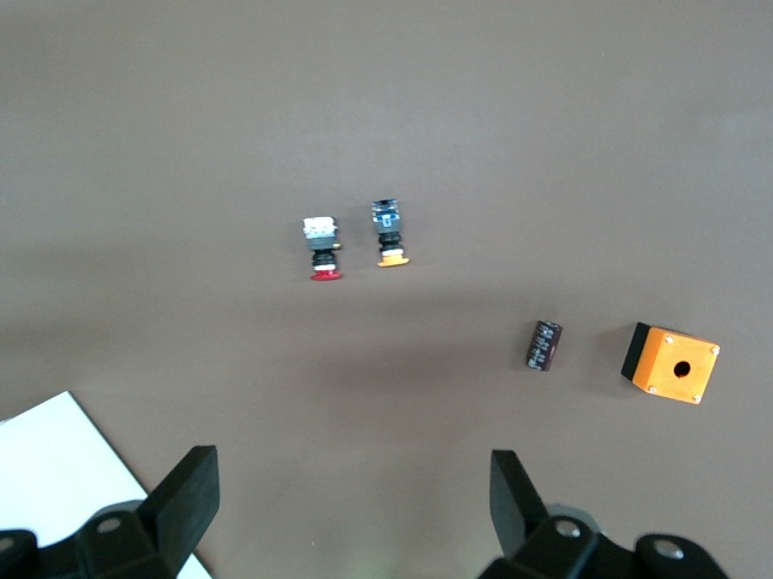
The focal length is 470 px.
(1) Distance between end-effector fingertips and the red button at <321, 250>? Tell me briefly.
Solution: Estimated at 43.8 centimeters.
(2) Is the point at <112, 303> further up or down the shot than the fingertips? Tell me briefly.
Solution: The point at <112, 303> is further up in the shot.
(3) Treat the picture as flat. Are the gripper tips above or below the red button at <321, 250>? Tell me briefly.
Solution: In the picture, the gripper tips are below the red button at <321, 250>.
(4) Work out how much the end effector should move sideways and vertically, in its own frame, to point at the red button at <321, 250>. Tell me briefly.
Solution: You'd move 6.9 centimeters left and 6.2 centimeters up.
